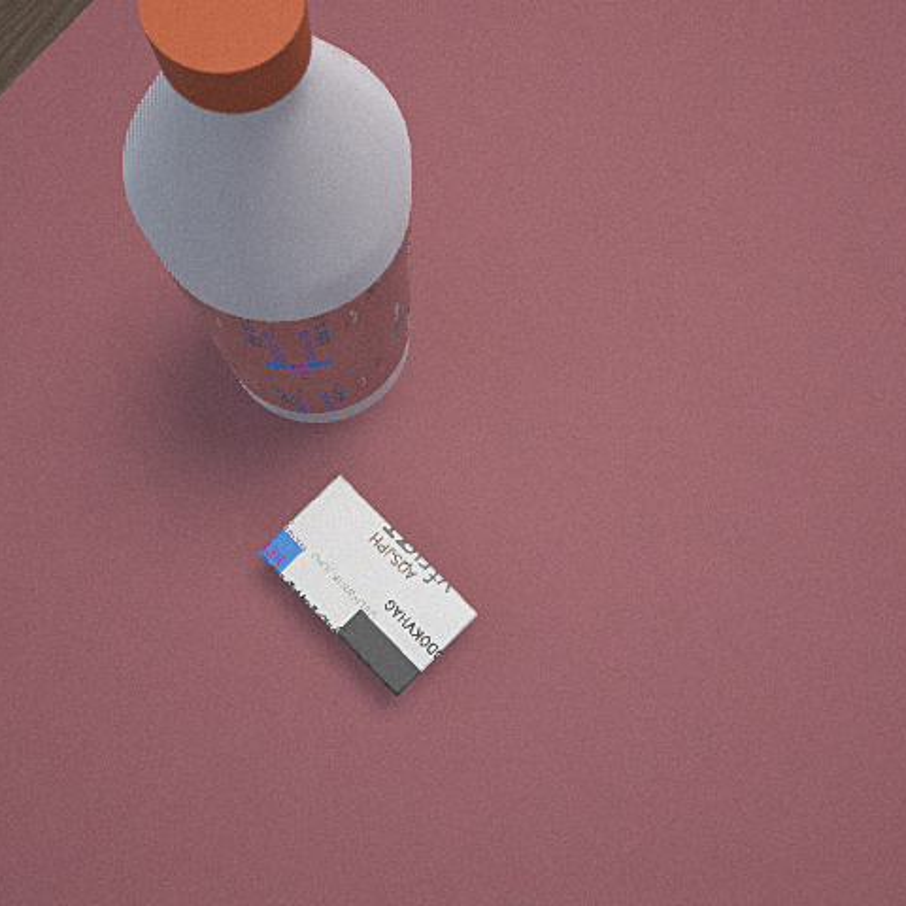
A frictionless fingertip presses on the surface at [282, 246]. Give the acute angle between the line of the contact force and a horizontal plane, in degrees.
30
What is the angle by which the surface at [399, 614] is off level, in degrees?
0
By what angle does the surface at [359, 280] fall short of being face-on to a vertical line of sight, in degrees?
90
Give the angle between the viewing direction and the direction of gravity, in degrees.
12
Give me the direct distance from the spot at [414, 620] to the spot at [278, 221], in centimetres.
15.2
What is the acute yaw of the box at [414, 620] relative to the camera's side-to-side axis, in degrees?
45
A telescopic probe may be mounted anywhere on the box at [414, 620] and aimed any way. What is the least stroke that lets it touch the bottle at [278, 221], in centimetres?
2.4
